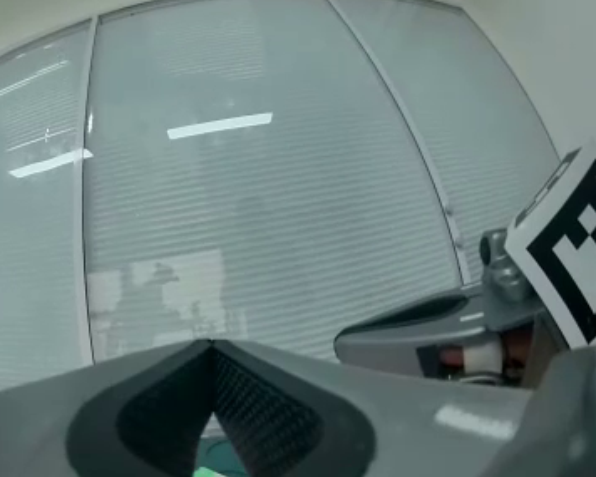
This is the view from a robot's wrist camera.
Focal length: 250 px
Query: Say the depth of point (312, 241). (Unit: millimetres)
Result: 658 millimetres
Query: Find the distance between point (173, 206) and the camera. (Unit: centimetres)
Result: 58.2 centimetres
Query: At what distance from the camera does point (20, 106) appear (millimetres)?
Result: 473 millimetres
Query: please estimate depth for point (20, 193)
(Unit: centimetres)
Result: 45.0 centimetres
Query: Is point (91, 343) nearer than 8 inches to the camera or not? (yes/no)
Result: No
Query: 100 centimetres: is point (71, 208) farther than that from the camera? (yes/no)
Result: No
